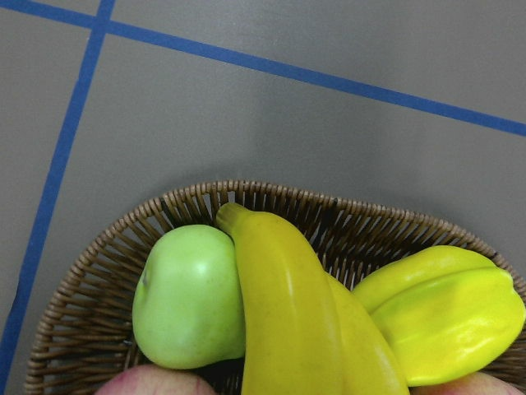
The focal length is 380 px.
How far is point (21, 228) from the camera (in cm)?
24.8
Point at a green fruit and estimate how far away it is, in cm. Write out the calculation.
Position in the image: (186, 316)
Opposite edges: (176, 228), (194, 367)
Span in the image = √((194 - 176)² + (367 - 228)²) = 140 px
True span ≈ 7.2 cm
Distance = focal length · true span / span in the image = 380 · 7.2 / 140 = 19.5 cm
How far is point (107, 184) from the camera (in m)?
0.26
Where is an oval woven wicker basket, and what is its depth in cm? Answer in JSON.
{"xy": [85, 345], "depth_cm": 22.2}
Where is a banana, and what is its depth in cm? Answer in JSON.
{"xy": [292, 355], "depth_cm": 14.6}
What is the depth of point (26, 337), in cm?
24.0
